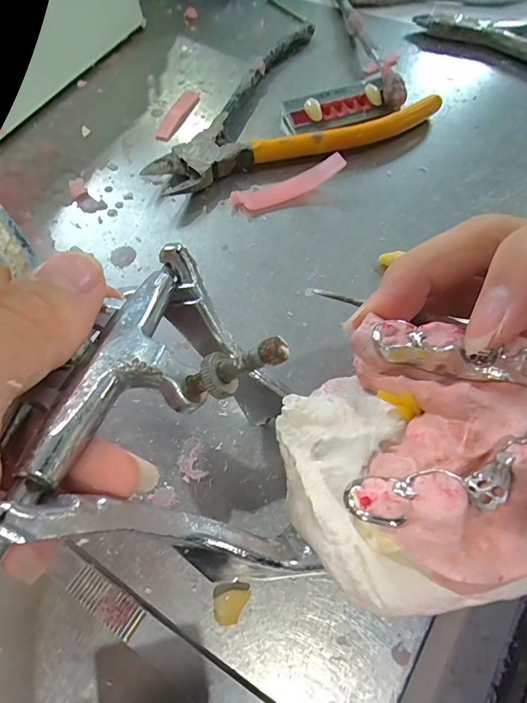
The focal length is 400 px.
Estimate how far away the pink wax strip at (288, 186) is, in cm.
18.6
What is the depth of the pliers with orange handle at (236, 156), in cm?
21.1
